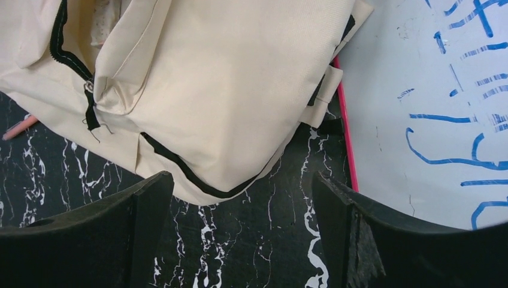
I need to center on the pink pen. Shift left or right?

left

Can you confirm the black zipper at (64, 57) lies to the right of the end effector?

Nope.

Would the gripper still be short of the black zipper at (64, 57) after advancing 7 inches in the direction it points?

Nope.

